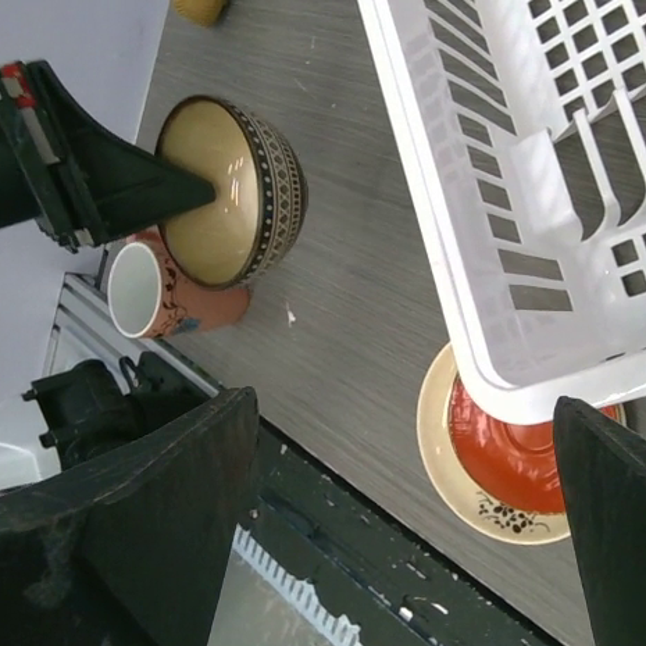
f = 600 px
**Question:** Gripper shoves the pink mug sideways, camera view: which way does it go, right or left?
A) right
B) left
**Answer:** B

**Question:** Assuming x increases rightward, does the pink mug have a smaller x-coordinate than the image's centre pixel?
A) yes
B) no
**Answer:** A

